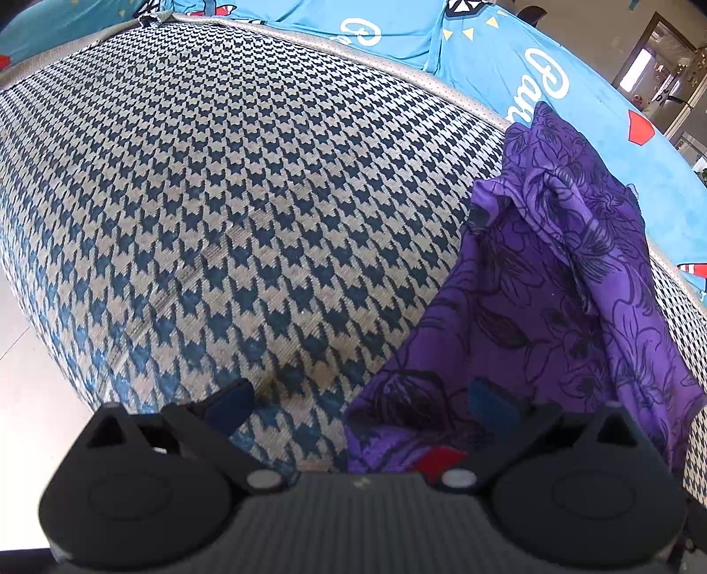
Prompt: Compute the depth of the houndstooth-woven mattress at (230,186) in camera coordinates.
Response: 22.6 centimetres.

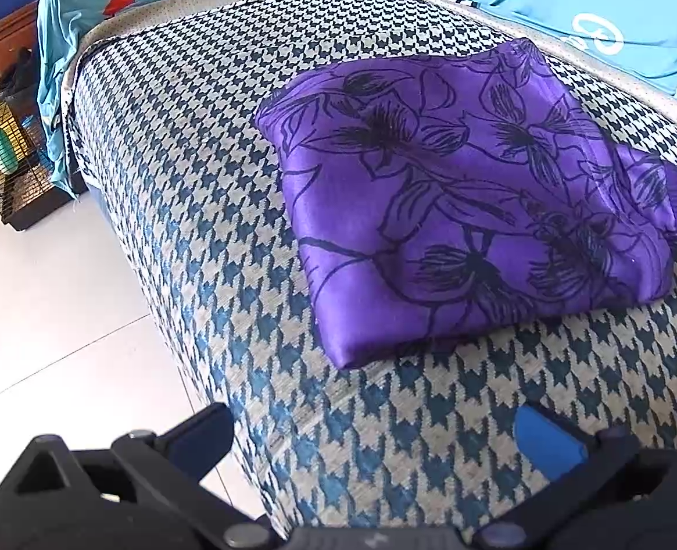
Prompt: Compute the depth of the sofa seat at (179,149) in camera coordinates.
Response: 36.1 centimetres.

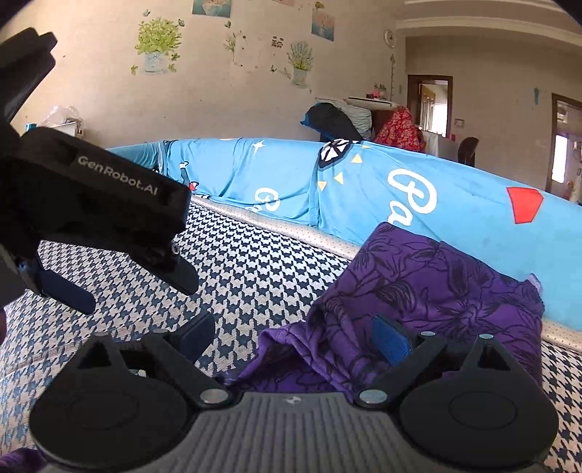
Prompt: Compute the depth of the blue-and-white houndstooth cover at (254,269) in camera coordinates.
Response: 36.9 centimetres.

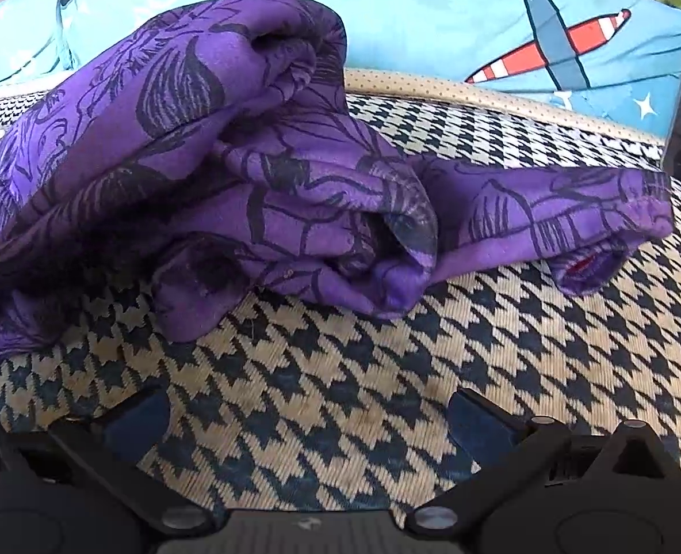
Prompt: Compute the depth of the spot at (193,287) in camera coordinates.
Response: 17.3 centimetres.

